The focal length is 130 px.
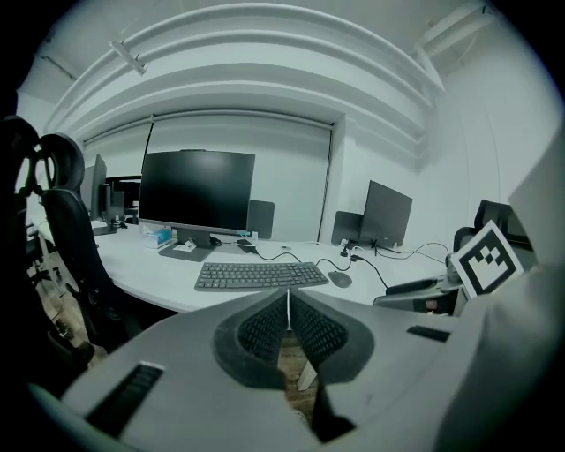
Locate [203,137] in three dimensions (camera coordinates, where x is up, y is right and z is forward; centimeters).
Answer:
(73.9, -68.9, 90.0)

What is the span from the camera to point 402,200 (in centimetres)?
80.6

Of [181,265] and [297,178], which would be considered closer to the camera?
[181,265]

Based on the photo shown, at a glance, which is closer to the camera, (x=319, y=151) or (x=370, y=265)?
(x=370, y=265)

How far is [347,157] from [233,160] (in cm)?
79.9

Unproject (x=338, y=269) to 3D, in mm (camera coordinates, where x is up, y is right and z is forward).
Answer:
(-197, 233, 546)

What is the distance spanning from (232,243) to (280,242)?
0.295m

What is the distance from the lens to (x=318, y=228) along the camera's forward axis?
1.147 meters

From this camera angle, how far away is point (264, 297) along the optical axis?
0.088 m

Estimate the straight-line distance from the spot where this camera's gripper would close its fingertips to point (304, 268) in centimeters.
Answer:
39.6

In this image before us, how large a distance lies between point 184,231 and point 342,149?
3.689 ft

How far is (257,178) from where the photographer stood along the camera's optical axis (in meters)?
1.020

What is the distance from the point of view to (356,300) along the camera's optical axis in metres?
0.344

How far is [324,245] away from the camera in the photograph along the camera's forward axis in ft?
2.872

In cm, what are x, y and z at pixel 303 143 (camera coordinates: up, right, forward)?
(68.2, 15.0, 100.8)

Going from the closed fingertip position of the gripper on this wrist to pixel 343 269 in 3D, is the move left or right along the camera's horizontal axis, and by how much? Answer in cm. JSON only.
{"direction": "right", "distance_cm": 24.7}

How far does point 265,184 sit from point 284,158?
0.883 ft

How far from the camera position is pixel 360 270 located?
0.542 m

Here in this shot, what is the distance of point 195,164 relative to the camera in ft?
1.464

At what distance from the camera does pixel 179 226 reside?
46.5cm

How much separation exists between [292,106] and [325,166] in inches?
21.94

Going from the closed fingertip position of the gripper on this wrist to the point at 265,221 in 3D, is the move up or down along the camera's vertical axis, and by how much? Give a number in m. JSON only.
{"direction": "up", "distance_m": 0.076}

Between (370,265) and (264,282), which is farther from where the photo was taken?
(370,265)

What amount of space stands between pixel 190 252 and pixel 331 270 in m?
0.607

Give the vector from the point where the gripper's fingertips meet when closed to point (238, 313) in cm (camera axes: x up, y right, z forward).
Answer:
(0.2, -3.5, -4.4)

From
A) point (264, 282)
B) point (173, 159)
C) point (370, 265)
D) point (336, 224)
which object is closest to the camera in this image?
point (264, 282)

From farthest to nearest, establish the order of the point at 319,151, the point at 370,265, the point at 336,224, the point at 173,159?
the point at 319,151
the point at 336,224
the point at 370,265
the point at 173,159
